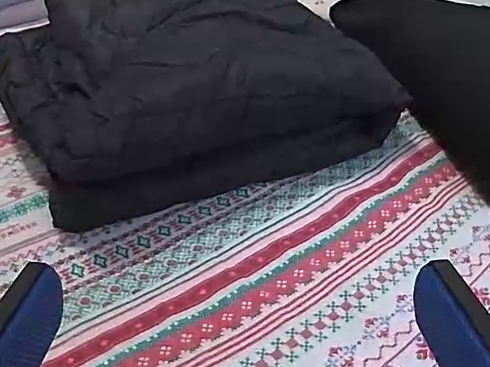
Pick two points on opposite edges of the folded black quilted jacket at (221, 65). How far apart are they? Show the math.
Real size ≈ 27.9 cm
Endpoints: (8, 121), (342, 34)
Size in pixels = sqrt((342 - 8)^2 + (121 - 34)^2) = 345 px
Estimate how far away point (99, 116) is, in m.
0.318
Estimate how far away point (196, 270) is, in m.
0.317
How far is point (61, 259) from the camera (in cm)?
32.0
